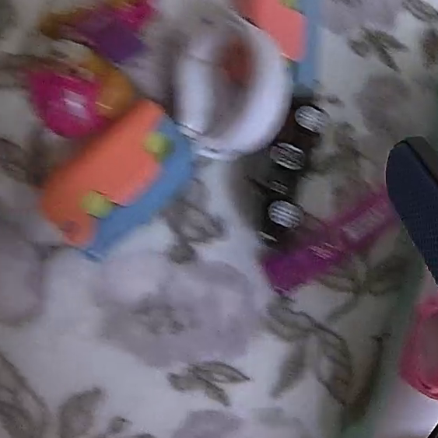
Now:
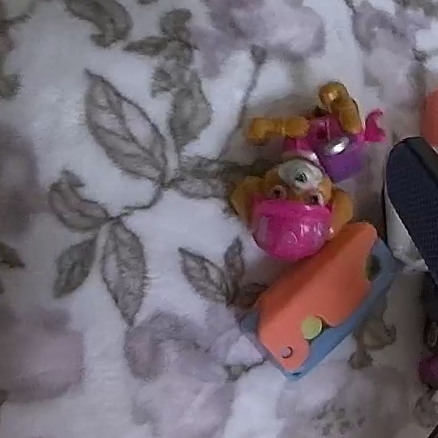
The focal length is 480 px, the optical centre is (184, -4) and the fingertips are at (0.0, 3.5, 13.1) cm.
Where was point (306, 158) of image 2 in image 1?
[75, 39]
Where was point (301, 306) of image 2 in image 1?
[81, 182]
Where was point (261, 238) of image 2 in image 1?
[41, 116]
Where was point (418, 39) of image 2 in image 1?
out of view
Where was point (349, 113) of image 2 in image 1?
out of view
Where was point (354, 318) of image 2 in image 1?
[152, 201]
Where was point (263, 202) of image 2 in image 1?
[39, 82]
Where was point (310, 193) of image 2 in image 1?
[69, 66]
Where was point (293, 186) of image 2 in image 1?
[56, 63]
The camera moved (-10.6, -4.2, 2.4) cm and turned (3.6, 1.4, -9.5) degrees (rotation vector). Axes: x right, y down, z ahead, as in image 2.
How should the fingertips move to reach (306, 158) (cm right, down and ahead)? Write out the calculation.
Match in image 1: (75, 39)
Lens distortion: large, but it has little effect on this depth
Without the rotation = (75, 39) rotated by (-3.6, -1.4, 9.5) degrees = (54, 50)
Shift in x = 54 − 306 = -252 px
Pixels from centre = 54 − 184 = -130 px
Depth = (focal length × move right − pixels from centre × move ahead) ÷ shift = (480 × (-10.6) − (-130) × 2.4) ÷ (-252) = (-5088 − (-312)) ÷ (-252) = -4776 ÷ (-252) = 19.0 cm
Right of the camera ≈ 5.1 cm
Down from the camera ≈ 6.8 cm
Offset = (right, down, depth) − fingertips = (5.1, 6.8, 19.0) − (0.0, 3.5, 13.1) = (5.1, 3.3, 5.9) cm
Between the fingers? no
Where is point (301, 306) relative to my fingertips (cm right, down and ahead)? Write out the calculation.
Match in image 1: (81, 182)
Lens distortion: too large to triangulate
Depth ≈ 15.5 cm
Right of the camera ≈ 4.6 cm
Down from the camera ≈ 12.1 cm
Offset = (right, down, depth) − fingertips = (4.6, 12.1, 15.5) − (0.0, 3.5, 13.1) = (4.6, 8.6, 2.4) cm
Between the fingers? no
